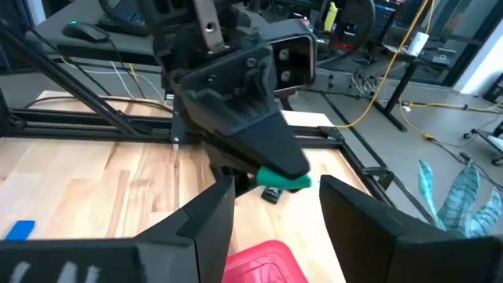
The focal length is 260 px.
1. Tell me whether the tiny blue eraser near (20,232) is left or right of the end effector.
Left, as far as I can tell.
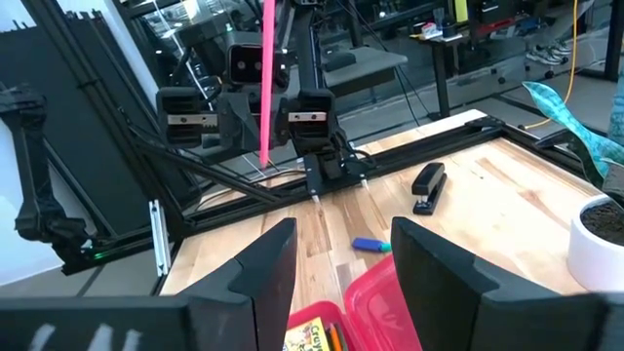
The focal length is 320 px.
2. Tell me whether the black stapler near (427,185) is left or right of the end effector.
Right, as far as I can tell.
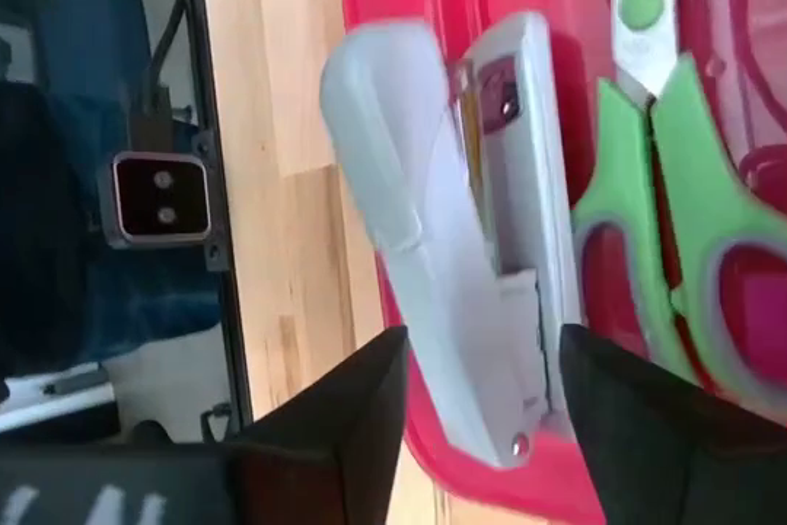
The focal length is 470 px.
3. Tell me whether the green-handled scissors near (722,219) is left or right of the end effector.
Right, as far as I can tell.
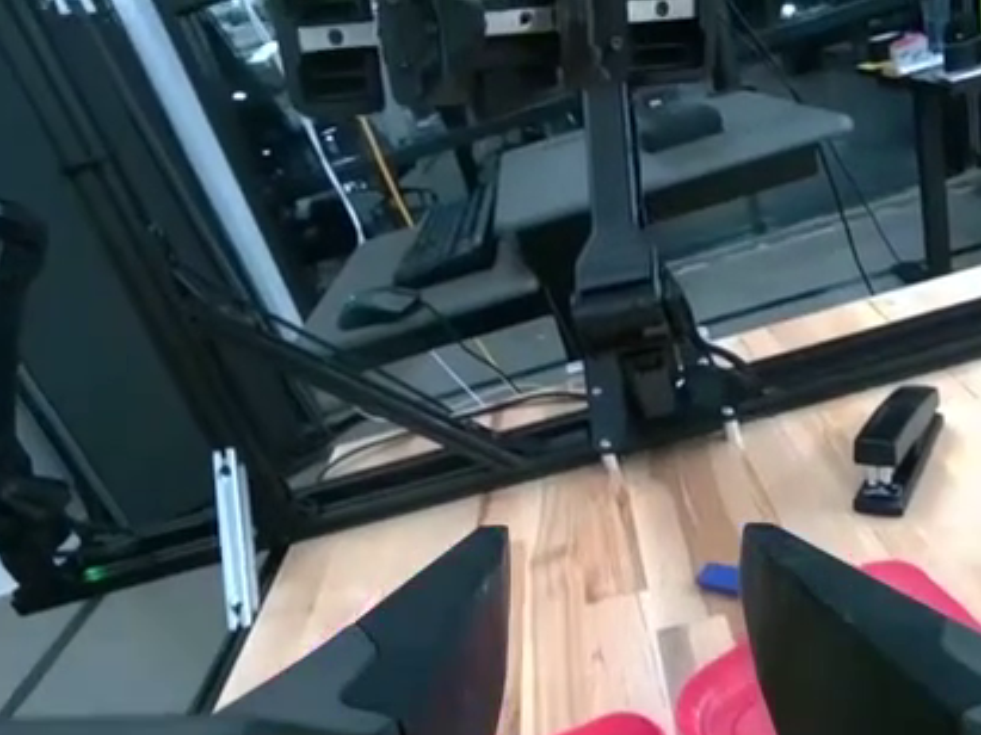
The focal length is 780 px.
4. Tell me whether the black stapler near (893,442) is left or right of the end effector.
Right, as far as I can tell.
